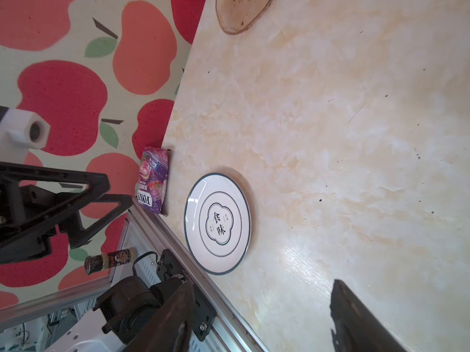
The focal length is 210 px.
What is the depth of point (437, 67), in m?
0.24
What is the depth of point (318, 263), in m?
0.30
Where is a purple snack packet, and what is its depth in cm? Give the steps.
Pixel: (153, 181)
Endpoints: (147, 208), (158, 147)
Apparent size = √((158 - 147)² + (208 - 147)²) = 62 px
Physical size ≈ 14.5 cm
Distance from the camera = focal length × physical size / apparent size = 210 × 14.5 / 62 = 49.1 cm
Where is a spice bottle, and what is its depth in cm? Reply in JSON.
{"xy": [109, 259], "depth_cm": 53.2}
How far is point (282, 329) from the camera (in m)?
0.32
